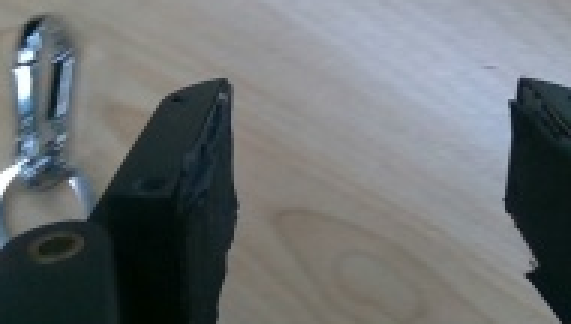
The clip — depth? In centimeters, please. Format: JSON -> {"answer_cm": 18.5}
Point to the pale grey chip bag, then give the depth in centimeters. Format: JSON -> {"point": null, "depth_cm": null}
